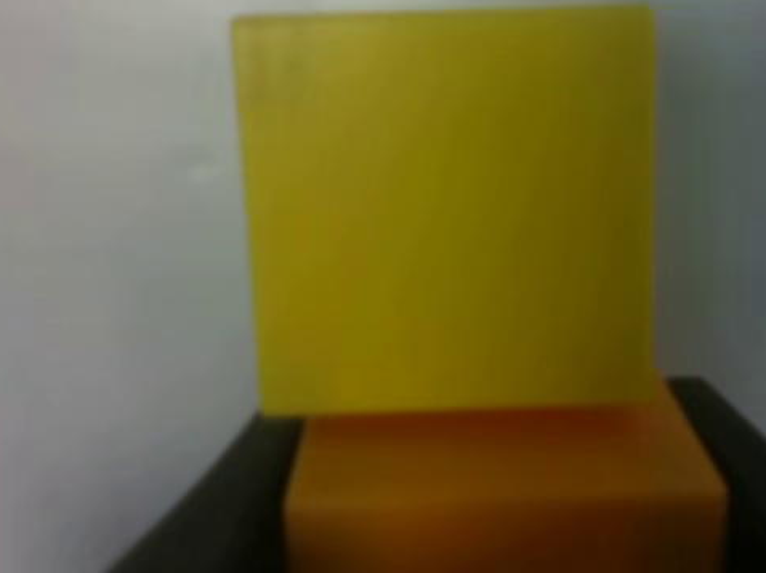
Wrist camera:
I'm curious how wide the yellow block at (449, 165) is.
4.0 cm or so.
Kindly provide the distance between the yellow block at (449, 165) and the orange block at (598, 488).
Approximately 3.5 cm.
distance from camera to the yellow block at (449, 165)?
About 9.4 cm from the camera.
